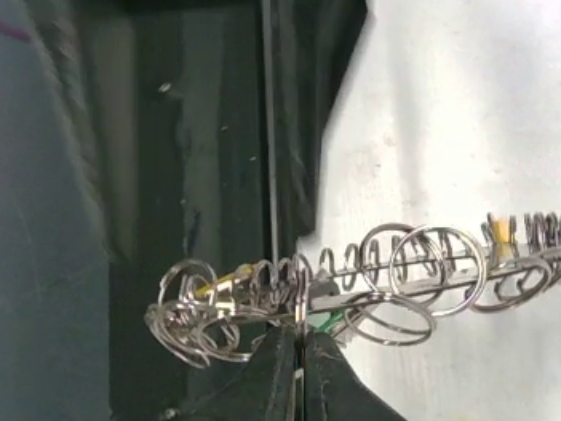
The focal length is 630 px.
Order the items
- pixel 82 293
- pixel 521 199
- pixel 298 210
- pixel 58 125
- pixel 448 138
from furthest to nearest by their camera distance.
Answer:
1. pixel 58 125
2. pixel 82 293
3. pixel 448 138
4. pixel 521 199
5. pixel 298 210

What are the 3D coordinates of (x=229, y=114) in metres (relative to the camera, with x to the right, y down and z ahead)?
(-0.037, -0.069, 0.469)

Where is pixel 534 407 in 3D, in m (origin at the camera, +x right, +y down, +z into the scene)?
(0.143, 0.111, 0.340)

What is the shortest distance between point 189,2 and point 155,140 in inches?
12.58

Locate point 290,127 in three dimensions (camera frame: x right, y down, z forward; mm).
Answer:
(2, -17, 132)

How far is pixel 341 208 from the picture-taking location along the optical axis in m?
0.415

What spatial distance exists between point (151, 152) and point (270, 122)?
0.336 feet

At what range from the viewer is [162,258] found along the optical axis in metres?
0.471

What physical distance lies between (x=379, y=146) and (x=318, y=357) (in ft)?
1.000

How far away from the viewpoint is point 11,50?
58.4cm

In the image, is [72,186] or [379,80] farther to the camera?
[72,186]

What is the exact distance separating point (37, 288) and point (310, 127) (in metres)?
0.446

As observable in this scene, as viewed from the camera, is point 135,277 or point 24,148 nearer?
point 135,277

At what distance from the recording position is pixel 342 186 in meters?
0.418

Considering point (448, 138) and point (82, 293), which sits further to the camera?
point (82, 293)

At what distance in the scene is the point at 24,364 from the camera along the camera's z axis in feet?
1.681

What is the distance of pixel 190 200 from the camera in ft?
1.539

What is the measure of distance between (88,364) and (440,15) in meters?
0.357

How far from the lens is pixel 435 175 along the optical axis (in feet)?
1.285

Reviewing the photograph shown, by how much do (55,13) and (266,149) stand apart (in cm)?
32.5

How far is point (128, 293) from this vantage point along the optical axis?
47.9cm

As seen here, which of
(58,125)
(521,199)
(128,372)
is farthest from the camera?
(58,125)

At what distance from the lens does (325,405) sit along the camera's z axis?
0.308 ft
